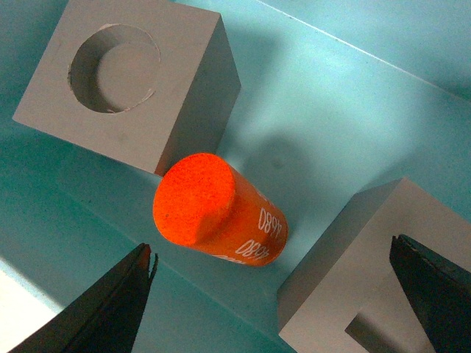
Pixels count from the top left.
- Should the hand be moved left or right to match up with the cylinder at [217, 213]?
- Left.
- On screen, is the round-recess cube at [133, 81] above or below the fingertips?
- The round-recess cube at [133, 81] appears above the fingertips in the photo.
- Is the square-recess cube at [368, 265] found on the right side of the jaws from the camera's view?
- Yep.
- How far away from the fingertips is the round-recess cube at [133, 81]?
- Approximately 5 inches.
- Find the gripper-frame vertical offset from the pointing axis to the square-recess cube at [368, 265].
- Down: 1 inch.
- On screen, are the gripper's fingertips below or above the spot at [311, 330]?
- The gripper's fingertips appear above the spot at [311, 330] in the camera image.
